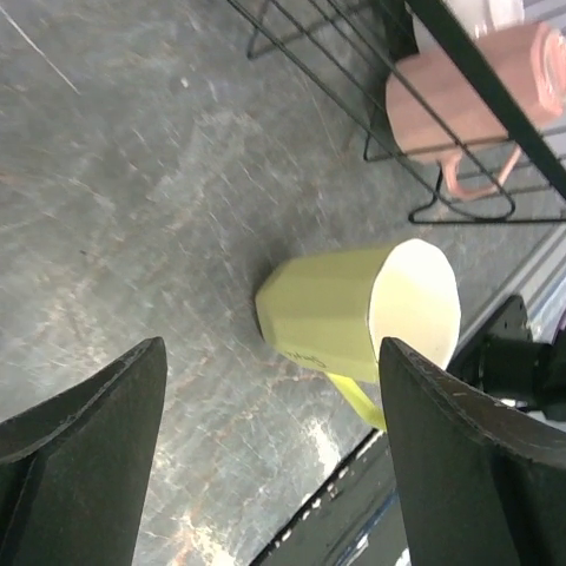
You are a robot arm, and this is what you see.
Query: are your jaws left of the pink mug seen at (526, 50)?
(A) Yes
(B) No
Result: A
Query: Would the fingertips undershoot the level of the pink mug seen at (526, 50) were the gripper moved 0.5 meters forward along its axis?
(A) Yes
(B) No
Result: B
Query: are the fingers sitting to the left of the yellow-green mug seen at (339, 300)?
(A) No
(B) Yes
Result: B
Query: To reach the pink mug seen at (526, 50) in this image, which way should the yellow-green mug seen at (339, 300) go vertically?
(A) down
(B) up
Result: B
